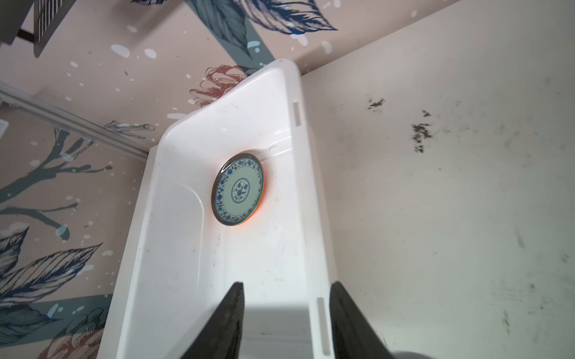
Looking through the camera, the spot at pixel <448, 121> is about 30 centimetres away.
A straight line from the spot at pixel <471, 278> to the spot at pixel <147, 27> would be 66 centimetres long.
Measured from the camera, the spot at pixel <472, 229> is 25 centimetres away.
Comparing the spot at pixel <147, 27> with the spot at pixel <471, 278>, the object at greater depth is the spot at pixel <147, 27>.
Measured from the camera, the spot at pixel <337, 135> is 38 centimetres away.
